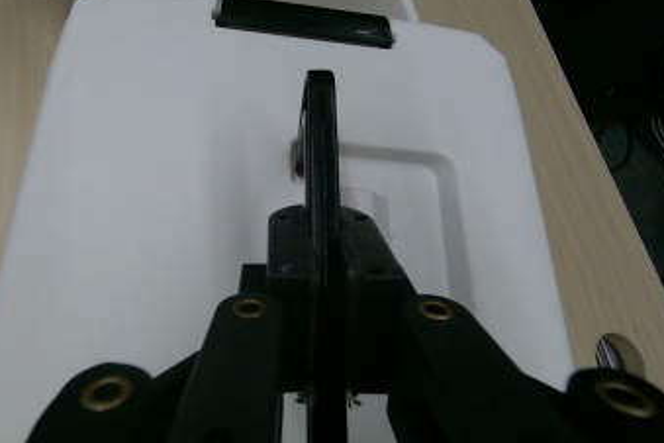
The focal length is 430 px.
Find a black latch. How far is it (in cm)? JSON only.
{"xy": [304, 20], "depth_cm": 16.2}
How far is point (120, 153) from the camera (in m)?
0.125
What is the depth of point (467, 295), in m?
0.125
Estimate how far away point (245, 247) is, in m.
0.119
